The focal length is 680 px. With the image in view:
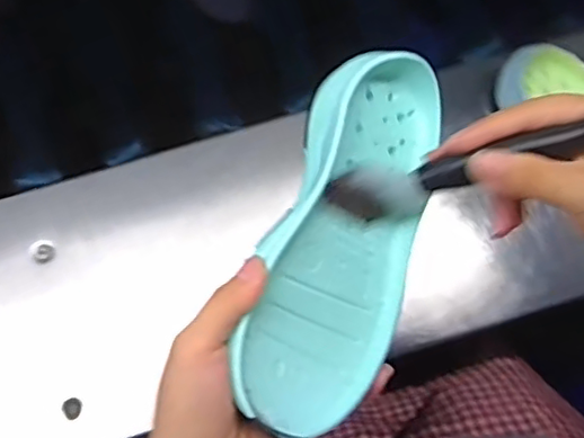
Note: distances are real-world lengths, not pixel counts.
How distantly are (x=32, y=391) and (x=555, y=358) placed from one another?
1.667ft

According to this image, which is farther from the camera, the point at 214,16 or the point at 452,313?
the point at 214,16

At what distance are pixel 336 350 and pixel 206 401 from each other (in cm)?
7.9

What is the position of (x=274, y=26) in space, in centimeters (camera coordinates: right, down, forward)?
(-1.9, -20.8, 72.8)

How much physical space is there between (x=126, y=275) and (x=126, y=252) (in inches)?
0.80

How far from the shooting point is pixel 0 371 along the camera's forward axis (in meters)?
0.575

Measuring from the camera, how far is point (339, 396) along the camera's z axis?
34.3 cm

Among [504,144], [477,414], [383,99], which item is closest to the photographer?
[504,144]

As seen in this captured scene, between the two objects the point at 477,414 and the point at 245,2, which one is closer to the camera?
the point at 477,414

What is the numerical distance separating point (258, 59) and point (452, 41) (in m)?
0.212

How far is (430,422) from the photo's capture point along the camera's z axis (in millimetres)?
578

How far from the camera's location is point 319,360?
344 millimetres

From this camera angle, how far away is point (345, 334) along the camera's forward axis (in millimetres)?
356

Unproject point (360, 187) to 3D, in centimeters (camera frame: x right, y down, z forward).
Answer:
(3.5, -1.6, 35.3)

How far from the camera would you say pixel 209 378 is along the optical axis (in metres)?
0.304

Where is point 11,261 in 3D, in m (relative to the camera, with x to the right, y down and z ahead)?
(-0.254, 0.039, 0.610)

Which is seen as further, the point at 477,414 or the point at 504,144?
the point at 477,414

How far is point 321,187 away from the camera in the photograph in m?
0.350

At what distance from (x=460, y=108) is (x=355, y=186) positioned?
1.226 feet

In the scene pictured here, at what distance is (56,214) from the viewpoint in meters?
0.621

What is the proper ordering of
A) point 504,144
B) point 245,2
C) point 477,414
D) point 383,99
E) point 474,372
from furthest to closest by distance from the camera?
point 245,2
point 474,372
point 477,414
point 383,99
point 504,144

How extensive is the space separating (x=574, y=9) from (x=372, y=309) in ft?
1.752

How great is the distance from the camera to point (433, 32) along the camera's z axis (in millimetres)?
759
